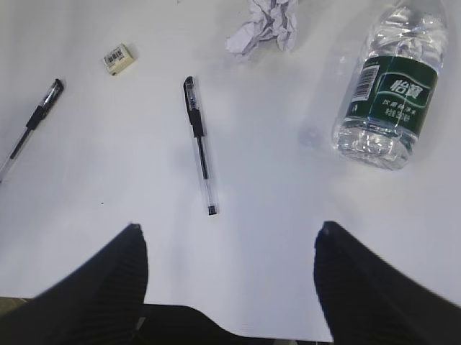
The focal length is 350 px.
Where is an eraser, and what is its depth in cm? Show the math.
Pixel: (119, 59)
Opposite edges: (106, 68), (130, 51)
Apparent size = sqrt((130 - 106)^2 + (68 - 51)^2) = 29 px
Actual size ≈ 3.3 cm
Depth = focal length * actual size / apparent size = 350 * 3.3 / 29 = 39.8 cm
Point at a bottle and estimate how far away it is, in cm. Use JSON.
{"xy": [388, 94], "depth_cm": 28.0}
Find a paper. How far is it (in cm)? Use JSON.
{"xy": [266, 24], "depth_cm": 33.8}
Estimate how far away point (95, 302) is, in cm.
7.8
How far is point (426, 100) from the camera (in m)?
0.285
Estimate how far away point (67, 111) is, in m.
0.428
